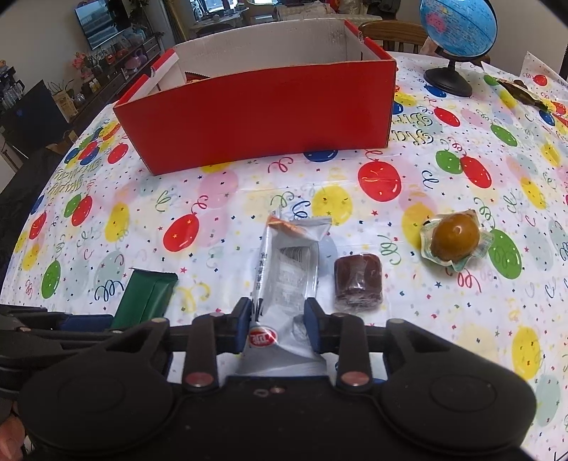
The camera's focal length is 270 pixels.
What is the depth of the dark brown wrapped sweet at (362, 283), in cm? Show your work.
True size ≈ 3.2 cm
Edge pixels: (334, 284), (382, 283)
Size in pixels = sqrt((382 - 334)^2 + (284 - 283)^2) = 48 px
Distance from the camera = focal length * true size / size in pixels = 270 * 3.2 / 48 = 18.0 cm
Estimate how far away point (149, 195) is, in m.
0.274
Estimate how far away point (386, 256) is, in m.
0.196
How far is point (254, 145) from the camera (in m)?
0.261
